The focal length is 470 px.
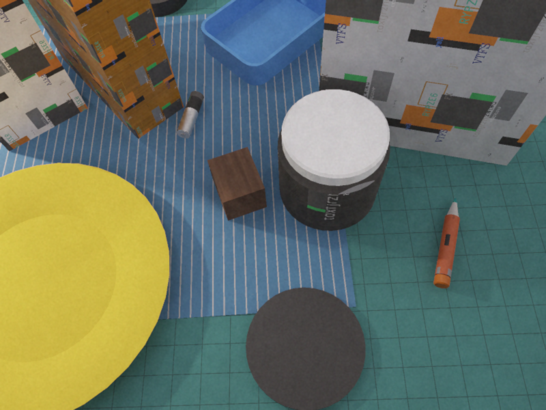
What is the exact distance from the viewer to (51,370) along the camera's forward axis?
14.69 inches

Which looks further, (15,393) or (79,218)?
(79,218)

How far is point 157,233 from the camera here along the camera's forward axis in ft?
1.363

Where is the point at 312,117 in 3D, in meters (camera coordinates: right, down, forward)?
(0.031, -0.068, 0.367)

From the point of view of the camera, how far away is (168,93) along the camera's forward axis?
464mm

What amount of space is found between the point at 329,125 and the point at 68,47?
270mm

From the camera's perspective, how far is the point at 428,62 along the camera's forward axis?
0.360 metres

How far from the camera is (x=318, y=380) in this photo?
366 millimetres

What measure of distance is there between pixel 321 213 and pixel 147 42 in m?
0.206

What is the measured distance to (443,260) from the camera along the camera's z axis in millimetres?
398

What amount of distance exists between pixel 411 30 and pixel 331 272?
0.663 feet

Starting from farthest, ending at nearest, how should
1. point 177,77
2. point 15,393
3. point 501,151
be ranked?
point 177,77
point 501,151
point 15,393

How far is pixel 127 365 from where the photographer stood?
36.6 cm

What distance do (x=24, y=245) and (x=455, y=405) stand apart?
15.20 inches

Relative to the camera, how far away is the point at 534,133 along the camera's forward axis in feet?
1.530

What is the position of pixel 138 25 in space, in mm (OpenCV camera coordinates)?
(-109, -145, 384)

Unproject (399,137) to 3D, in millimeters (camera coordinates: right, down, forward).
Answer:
(120, -64, 449)

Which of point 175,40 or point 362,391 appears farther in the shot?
point 175,40

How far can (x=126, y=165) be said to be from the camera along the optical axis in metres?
0.465

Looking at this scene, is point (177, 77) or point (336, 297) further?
point (177, 77)

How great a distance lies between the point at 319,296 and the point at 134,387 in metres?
0.164

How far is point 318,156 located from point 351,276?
0.117m

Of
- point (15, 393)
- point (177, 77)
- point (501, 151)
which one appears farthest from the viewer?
point (177, 77)
